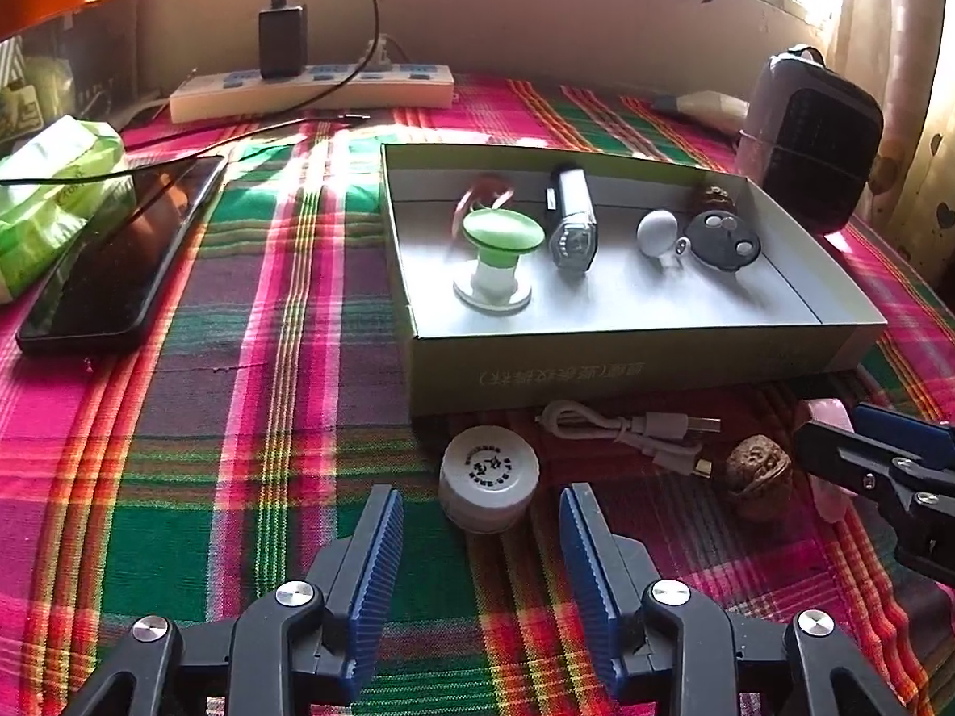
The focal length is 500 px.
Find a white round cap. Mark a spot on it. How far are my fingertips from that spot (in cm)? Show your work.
Where the fingertips would meet: at (479, 500), depth ≈ 13.1 cm
White round cap: at (489, 479), depth ≈ 13.2 cm
Forward = object depth - fingertip depth = 13.2 - 13.1 = 0.1 cm
Right of the fingertips ≈ 0.3 cm
Down from the fingertips ≈ -0.6 cm
Straight-line distance = sqrt(forward^2 + right^2 + down^2) = sqrt(0.1^2 + 0.3^2 + (-0.6)^2) = 0.7 cm
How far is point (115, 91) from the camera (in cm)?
36.4
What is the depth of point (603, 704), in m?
0.108
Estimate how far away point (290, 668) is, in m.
0.060
